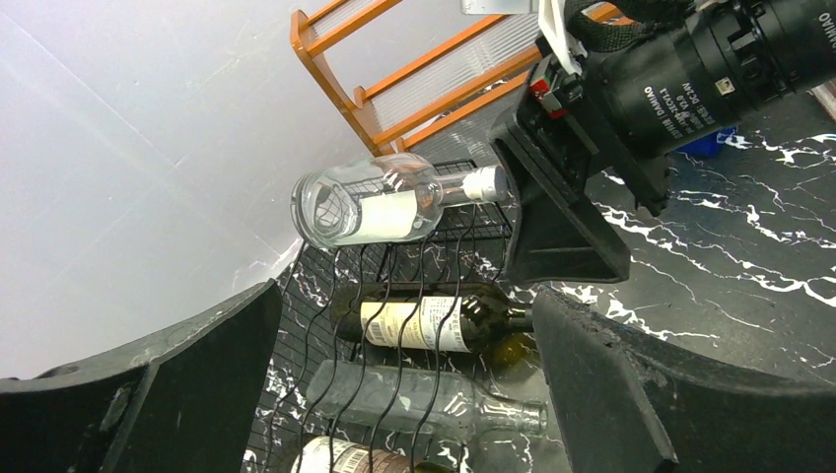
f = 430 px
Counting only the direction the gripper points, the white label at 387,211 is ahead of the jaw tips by 0.229 m.
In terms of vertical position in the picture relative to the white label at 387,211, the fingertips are further down.
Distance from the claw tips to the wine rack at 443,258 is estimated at 0.433 m.
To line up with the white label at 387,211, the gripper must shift left.
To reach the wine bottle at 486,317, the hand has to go right.
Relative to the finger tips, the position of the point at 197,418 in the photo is lower.
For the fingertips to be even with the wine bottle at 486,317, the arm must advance 0.129 m.
